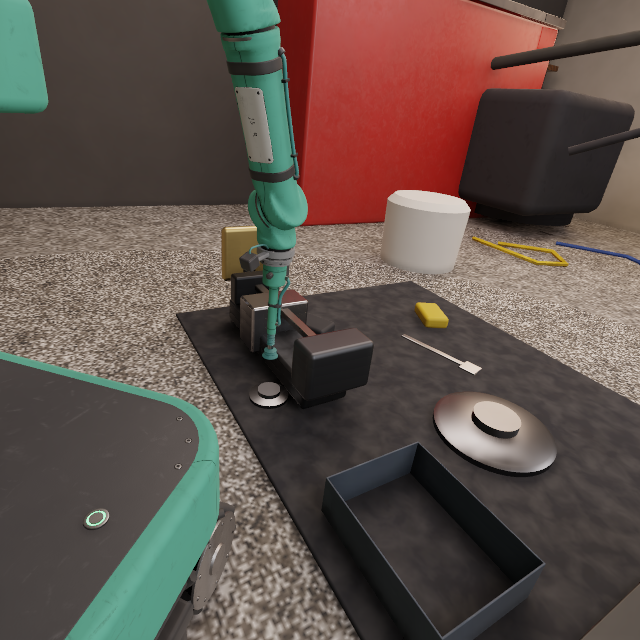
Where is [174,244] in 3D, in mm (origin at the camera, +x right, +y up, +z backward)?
(-670, 347, -1914)

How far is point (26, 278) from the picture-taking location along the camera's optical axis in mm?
1433

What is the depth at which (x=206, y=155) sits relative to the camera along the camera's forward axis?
8.371ft

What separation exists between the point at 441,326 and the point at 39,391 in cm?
112.6

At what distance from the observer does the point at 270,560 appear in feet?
2.069

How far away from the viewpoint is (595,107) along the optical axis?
2.400 meters

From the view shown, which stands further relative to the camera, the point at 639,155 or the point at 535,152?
the point at 639,155

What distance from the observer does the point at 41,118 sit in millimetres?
2084

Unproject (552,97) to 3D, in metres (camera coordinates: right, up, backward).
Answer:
(1.282, 1.227, -2.293)

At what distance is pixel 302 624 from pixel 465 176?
2870 mm

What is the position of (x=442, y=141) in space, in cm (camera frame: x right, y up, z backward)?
(78.5, 114.3, -266.4)

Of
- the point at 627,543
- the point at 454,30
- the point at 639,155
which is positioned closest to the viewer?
the point at 627,543

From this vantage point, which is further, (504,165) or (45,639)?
(504,165)

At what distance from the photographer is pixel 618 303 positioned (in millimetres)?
1796

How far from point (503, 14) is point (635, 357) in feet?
7.372

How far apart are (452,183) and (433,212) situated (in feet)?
4.206

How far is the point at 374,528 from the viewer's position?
68.2cm

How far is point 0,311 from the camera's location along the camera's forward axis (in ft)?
3.988

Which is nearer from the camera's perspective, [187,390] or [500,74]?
[187,390]

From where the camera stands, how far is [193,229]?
2161 mm

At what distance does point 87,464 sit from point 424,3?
8.738 ft

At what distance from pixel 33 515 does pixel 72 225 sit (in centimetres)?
199.5

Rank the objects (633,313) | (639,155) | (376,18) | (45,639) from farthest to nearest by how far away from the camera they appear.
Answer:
(639,155) > (376,18) > (633,313) > (45,639)
